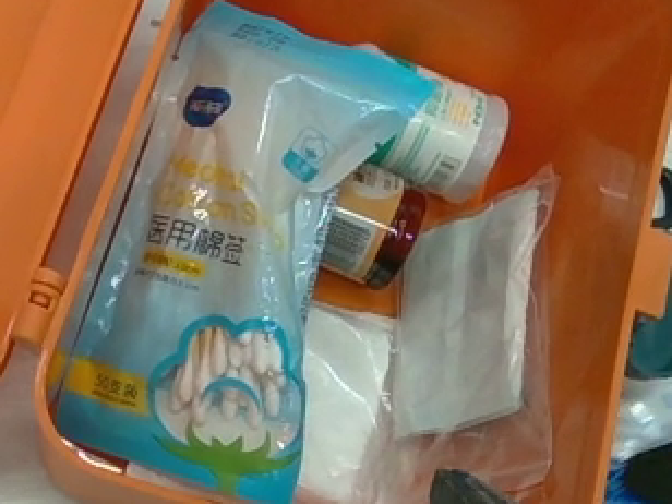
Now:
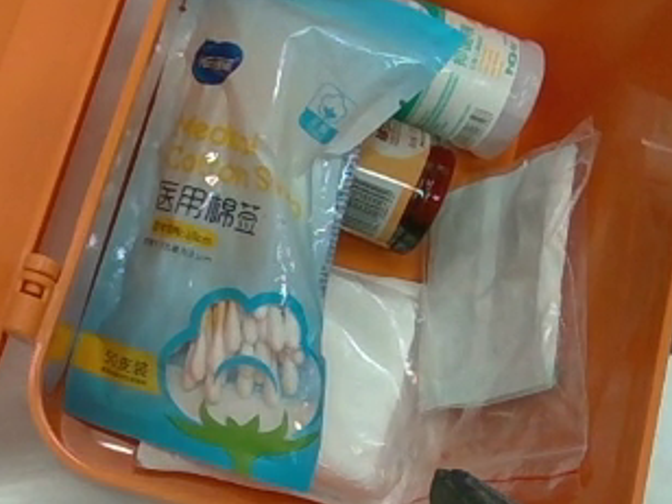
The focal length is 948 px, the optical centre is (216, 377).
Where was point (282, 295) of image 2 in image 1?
[266, 322]
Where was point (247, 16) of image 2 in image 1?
[235, 64]
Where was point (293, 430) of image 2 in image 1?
[275, 450]
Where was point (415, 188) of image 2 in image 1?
[389, 228]
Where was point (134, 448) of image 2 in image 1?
[123, 467]
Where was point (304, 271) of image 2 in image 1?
[286, 300]
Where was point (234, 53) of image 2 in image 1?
[223, 98]
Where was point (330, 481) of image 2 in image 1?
[309, 501]
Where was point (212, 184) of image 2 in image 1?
[201, 218]
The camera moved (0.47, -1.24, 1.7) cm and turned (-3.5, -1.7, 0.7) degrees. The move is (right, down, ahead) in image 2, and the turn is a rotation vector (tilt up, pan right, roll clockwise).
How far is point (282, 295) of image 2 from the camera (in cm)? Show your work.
Match in image 1: (266, 322)
Lens distortion: small
Without the rotation = (266, 322) rotated by (3.5, 1.7, -0.7) degrees = (294, 263)
Shift in y = 263 − 295 = -32 px
Pixels from centre = 263 − 377 = -114 px
Depth = (focal length × move down − pixels from centre × move ahead) / shift = (948 × (-1.24) − (-114) × 1.7) / (-32) = (-1175.52 − (-193.8)) / (-32) = -981.72 / (-32) = 30.7 cm
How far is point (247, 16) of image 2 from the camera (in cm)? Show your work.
Match in image 1: (235, 64)
Lens distortion: small
Without the rotation = (235, 64) rotated by (3.5, 1.7, -0.7) degrees = (260, -2)
Shift in y = -2 − 16 = -18 px
Pixels from centre = -2 − 377 = -379 px
Depth = (focal length × move down − pixels from centre × move ahead) / shift = (948 × (-1.24) − (-379) × 1.7) / (-18) = (-1175.52 − (-644.3)) / (-18) = -531.22 / (-18) = 29.5 cm
